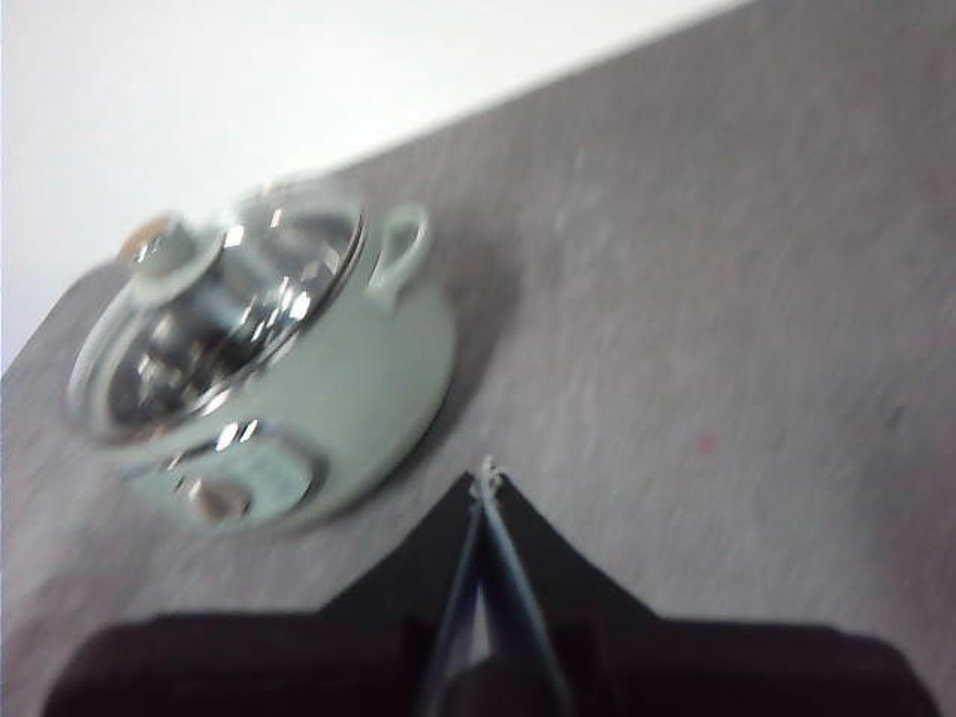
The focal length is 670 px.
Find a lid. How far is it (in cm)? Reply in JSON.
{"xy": [217, 295], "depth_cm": 44.4}
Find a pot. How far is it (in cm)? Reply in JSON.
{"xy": [271, 357], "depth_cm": 36.2}
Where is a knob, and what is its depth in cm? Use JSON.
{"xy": [214, 501], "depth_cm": 38.4}
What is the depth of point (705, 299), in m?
0.42
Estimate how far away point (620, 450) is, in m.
0.38
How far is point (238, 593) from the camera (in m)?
0.45
